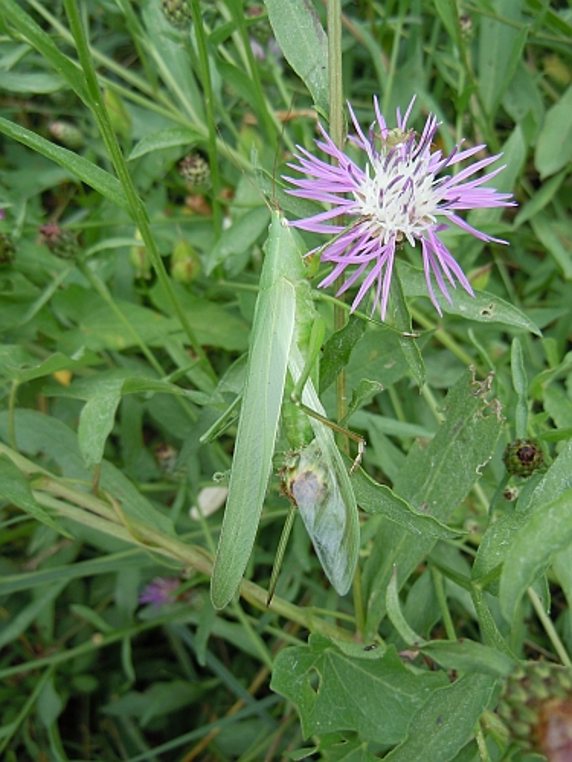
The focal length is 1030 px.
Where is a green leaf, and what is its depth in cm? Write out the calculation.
Location: (433, 485)
Edges: (369, 631), (485, 384)
Size in pixels = √((485 − 369)² + (631 − 384)²) = 273 px
Real size ≈ 5.0 cm
Depth = focal length × real size ÷ size in pixels = 1030 × 5.0 ÷ 273 = 18.9 cm
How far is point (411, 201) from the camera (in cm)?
17.7
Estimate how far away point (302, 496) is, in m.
0.169
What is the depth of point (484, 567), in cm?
16.7
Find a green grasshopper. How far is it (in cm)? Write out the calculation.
Location: (302, 427)
Edges: (278, 211), (339, 592)
Size in pixels = √((339 − 278)² + (592 − 211)²) = 386 px
Real size ≈ 6.5 cm
Depth = focal length × real size ÷ size in pixels = 1030 × 6.5 ÷ 386 = 17.3 cm
